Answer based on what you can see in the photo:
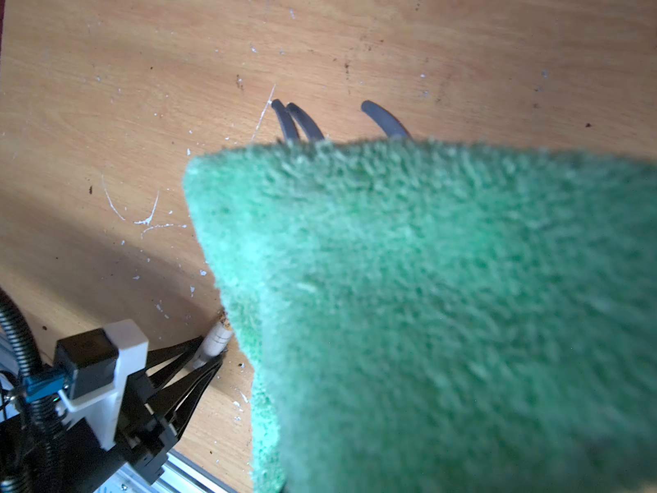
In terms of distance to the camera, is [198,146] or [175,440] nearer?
[175,440]

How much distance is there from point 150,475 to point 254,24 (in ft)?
1.347

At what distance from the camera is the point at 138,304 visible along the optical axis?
36.8 centimetres

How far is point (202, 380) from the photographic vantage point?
0.300 meters

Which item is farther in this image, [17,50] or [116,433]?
[17,50]

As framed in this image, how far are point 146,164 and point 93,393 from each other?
0.811ft

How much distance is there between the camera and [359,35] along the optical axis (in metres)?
0.253

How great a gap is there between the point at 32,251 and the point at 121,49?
31.3 centimetres

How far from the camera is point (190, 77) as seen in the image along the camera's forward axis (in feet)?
1.046

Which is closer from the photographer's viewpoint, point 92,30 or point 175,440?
point 175,440

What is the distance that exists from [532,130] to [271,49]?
0.254 metres

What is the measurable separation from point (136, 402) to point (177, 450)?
182 mm

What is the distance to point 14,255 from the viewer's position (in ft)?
1.478

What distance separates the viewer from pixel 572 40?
20.1 cm

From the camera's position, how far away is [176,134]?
13.02 inches

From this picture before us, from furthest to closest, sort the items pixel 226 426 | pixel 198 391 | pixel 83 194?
pixel 83 194 → pixel 226 426 → pixel 198 391

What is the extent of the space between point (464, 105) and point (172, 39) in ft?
1.083

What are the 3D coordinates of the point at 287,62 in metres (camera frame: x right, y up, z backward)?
(-0.040, 0.173, -0.279)

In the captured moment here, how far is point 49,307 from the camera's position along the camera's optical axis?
16.94 inches

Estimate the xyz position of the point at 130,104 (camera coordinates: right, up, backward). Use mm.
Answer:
(-245, 165, -351)

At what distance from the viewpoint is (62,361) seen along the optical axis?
0.194 m

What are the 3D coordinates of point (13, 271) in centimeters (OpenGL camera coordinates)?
(-49.4, -3.7, -45.5)

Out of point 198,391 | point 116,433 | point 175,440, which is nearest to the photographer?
point 116,433
